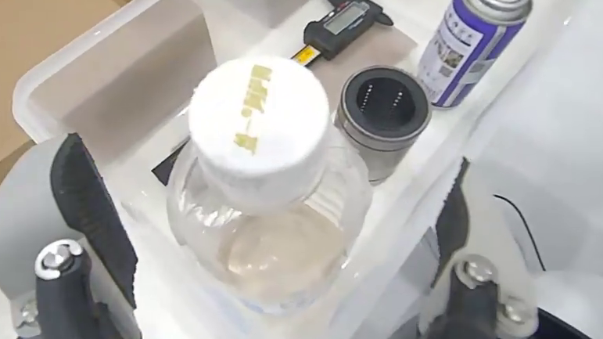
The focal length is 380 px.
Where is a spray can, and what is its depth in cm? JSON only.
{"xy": [489, 10], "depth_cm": 21.0}
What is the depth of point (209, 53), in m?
0.290
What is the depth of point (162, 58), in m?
0.252
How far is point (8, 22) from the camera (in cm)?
34.3
